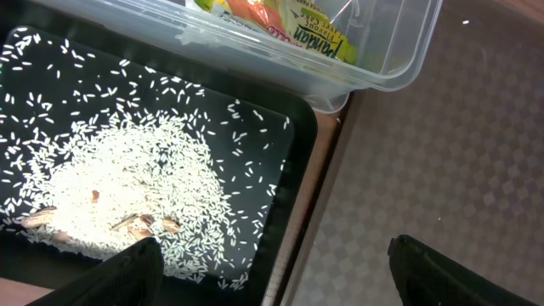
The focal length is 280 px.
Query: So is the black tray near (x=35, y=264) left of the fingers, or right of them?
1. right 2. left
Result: 2
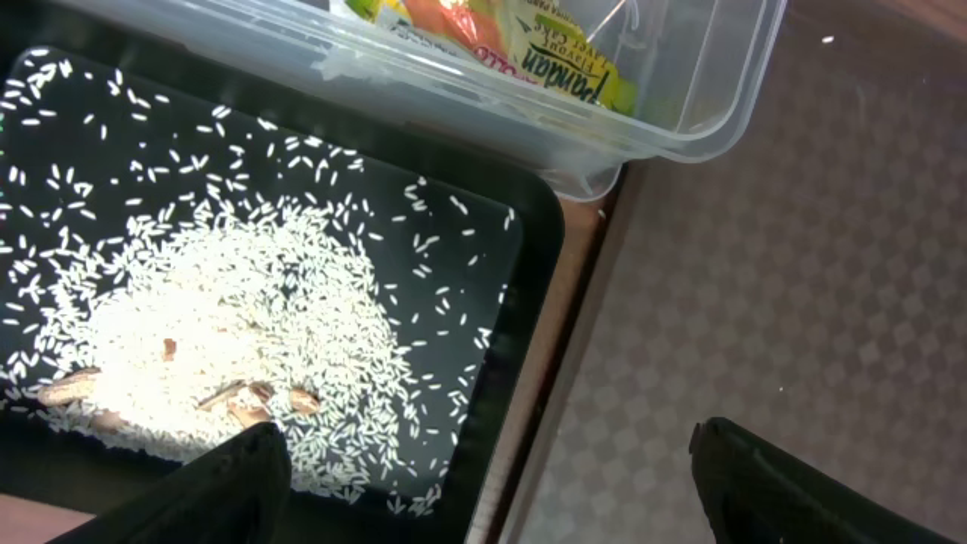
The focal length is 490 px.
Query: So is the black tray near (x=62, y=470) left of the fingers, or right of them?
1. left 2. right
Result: 1
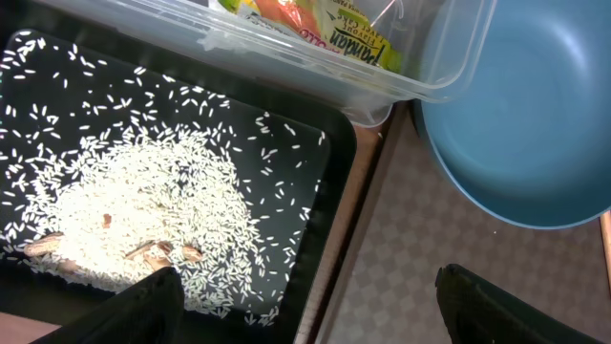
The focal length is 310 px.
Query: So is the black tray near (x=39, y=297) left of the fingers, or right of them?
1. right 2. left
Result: 2
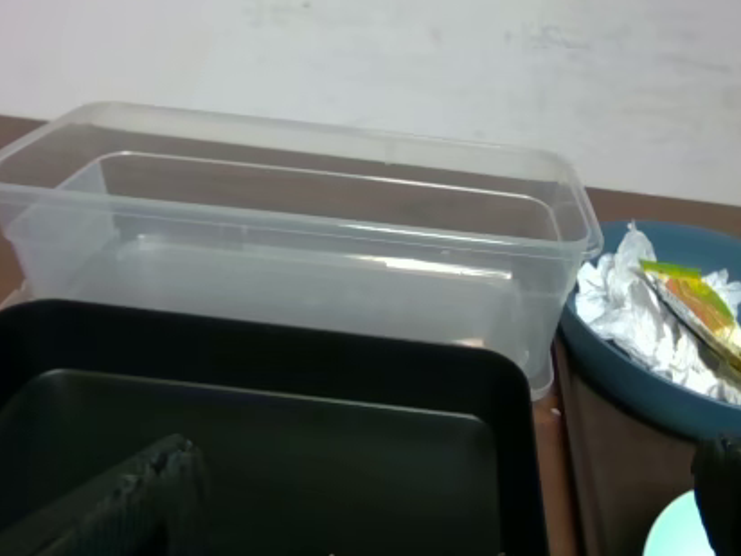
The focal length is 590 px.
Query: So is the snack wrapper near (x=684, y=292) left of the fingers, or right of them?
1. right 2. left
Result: 1
